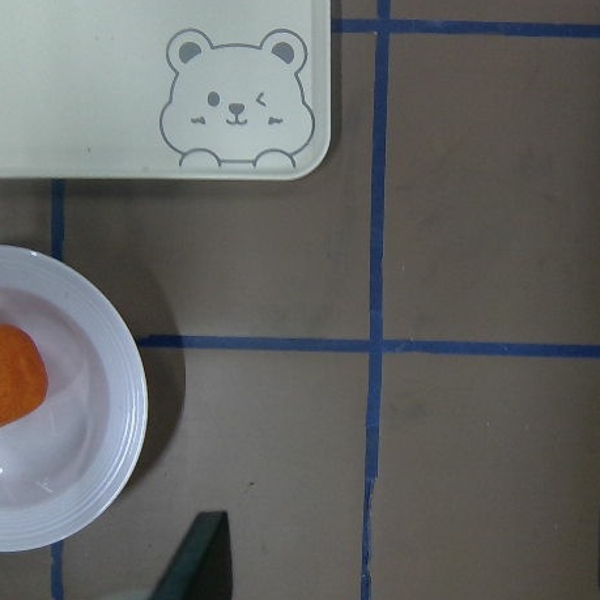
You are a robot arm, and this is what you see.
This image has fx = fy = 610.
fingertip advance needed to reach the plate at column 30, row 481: 288 mm.
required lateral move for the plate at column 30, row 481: Left.
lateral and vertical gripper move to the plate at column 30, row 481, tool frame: Left: 267 mm / down: 111 mm.
